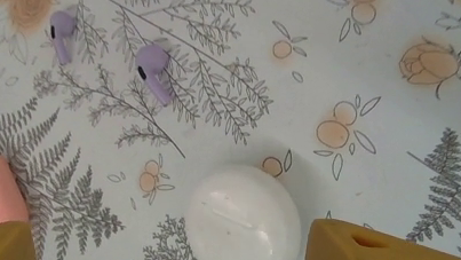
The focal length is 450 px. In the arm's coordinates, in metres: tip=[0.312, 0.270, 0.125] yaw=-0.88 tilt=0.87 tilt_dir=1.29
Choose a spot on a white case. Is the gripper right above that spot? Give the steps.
White case: pixel (241, 226)
Where the gripper would land: (320, 212)
Gap right in the image ~ -0.026 m
Gap up in the image ~ -0.005 m
Image right, in the arm's axes = (cos(yaw), sin(yaw)) = (cos(-0.88), sin(-0.88)) = (0.637, -0.771)
Image up, in the arm's axes = (-sin(yaw), cos(yaw)) = (0.771, 0.637)
Move = gap right * image right + gap up * image up = -0.026 * (0.637, -0.771) + (-0.005) * (0.771, 0.637) = (-0.020, 0.017) m
Goal = tip + move = (0.312, 0.270) + (-0.020, 0.017) = (0.292, 0.287) m
Length of the move = sqrt((-0.020)**2 + 0.017**2) = 0.026 m
Lined up (within 0.02 m)? 0.026 >= 0.02, so no
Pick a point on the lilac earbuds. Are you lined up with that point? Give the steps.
Lilac earbuds: pixel (153, 71)
Where the gripper would land: (320, 212)
Gap right in the image ~ -0.077 m
Gap up in the image ~ 0.067 m
Image right, in the arm's axes = (cos(yaw), sin(yaw)) = (cos(-0.88), sin(-0.88)) = (0.637, -0.771)
Image up, in the arm's axes = (-sin(yaw), cos(yaw)) = (0.771, 0.637)
Move = gap right * image right + gap up * image up = -0.077 * (0.637, -0.771) + 0.067 * (0.771, 0.637) = (0.003, 0.102) m
Goal = tip + move = (0.312, 0.270) + (0.003, 0.102) = (0.315, 0.372) m
Length of the move = sqrt(0.003**2 + 0.102**2) = 0.102 m
Lined up (within 0.02 m)? 0.102 >= 0.02, so no
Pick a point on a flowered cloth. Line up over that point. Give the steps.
Flowered cloth: pixel (442, 92)
Where the gripper would land: (320, 212)
Gap right in the image ~ 0.048 m
Gap up in the image ~ 0.044 m
Image right, in the arm's axes = (cos(yaw), sin(yaw)) = (cos(-0.88), sin(-0.88)) = (0.637, -0.771)
Image up, in the arm's axes = (-sin(yaw), cos(yaw)) = (0.771, 0.637)
Move = gap right * image right + gap up * image up = 0.048 * (0.637, -0.771) + 0.044 * (0.771, 0.637) = (0.065, -0.009) m
Goal = tip + move = (0.312, 0.270) + (0.065, -0.009) = (0.377, 0.261) m
Length of the move = sqrt(0.065**2 + (-0.009)**2) = 0.066 m
Already lined up (within 0.02 m)? 0.066 >= 0.02, so no
